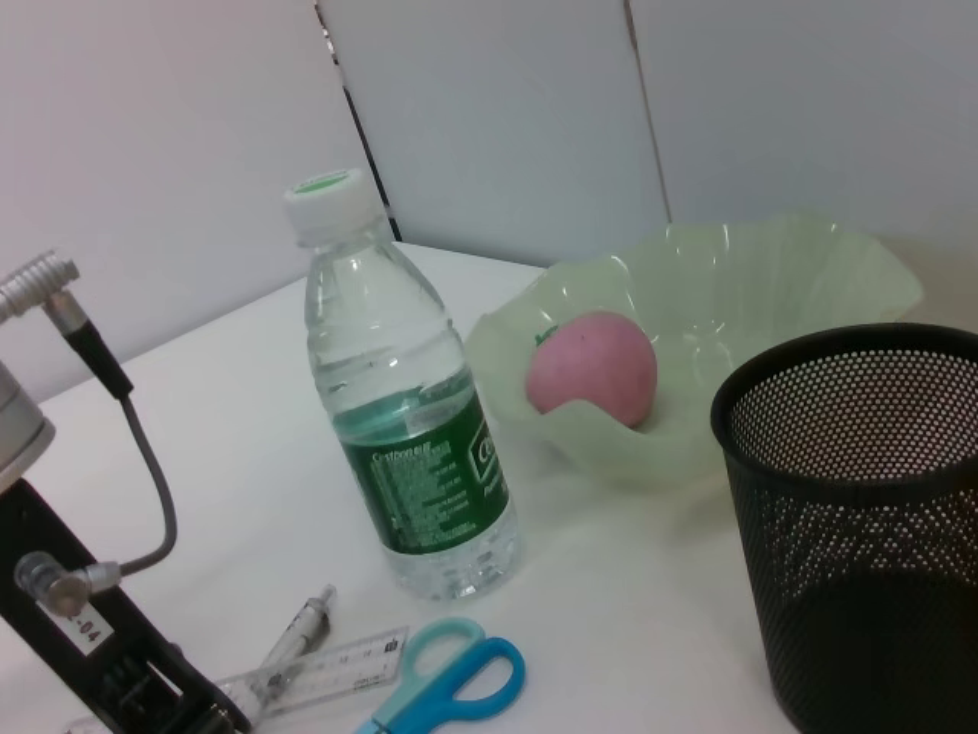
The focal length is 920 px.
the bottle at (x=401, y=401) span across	5.7 cm
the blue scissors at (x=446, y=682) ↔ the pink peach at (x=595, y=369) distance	16.2 cm
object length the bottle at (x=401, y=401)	17.8 cm
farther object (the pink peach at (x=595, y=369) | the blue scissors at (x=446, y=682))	the pink peach
